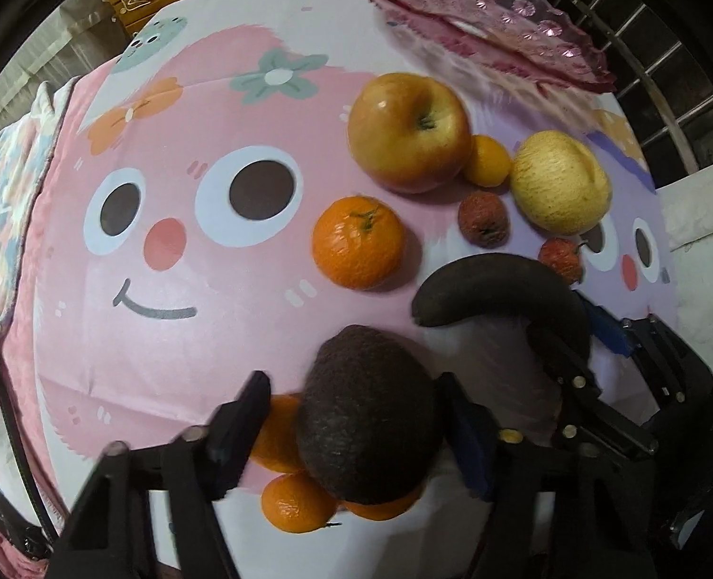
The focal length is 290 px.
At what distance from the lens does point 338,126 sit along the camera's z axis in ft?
0.55

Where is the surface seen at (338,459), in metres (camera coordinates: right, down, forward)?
(-0.006, 0.053, 0.081)

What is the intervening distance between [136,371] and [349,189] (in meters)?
0.17

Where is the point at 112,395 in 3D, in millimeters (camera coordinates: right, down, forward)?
(-161, 68, 133)

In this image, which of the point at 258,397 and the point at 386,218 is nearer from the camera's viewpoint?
the point at 258,397

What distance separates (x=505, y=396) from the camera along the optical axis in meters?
0.15

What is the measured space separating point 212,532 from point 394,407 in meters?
0.07

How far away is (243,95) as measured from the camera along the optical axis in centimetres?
16.7

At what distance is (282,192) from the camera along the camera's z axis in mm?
158

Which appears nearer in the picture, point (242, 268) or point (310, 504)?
point (310, 504)

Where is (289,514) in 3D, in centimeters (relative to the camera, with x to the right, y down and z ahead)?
(-3.1, 10.5, 10.4)

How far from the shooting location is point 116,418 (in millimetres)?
131

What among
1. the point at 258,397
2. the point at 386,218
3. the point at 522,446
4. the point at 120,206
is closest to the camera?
the point at 522,446

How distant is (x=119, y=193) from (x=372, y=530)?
0.28 meters

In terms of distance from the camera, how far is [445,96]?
0.371 ft

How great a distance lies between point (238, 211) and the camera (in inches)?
6.08

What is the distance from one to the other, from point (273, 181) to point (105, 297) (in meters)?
0.14

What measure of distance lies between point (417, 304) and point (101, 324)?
7.89 inches

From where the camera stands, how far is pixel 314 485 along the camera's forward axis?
11.4 centimetres

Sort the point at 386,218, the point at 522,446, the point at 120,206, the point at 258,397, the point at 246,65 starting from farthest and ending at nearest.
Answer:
the point at 246,65 > the point at 120,206 > the point at 386,218 > the point at 258,397 > the point at 522,446

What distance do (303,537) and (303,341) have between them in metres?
0.13

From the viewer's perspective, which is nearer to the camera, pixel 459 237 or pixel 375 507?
pixel 375 507

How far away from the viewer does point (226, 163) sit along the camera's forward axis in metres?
0.16
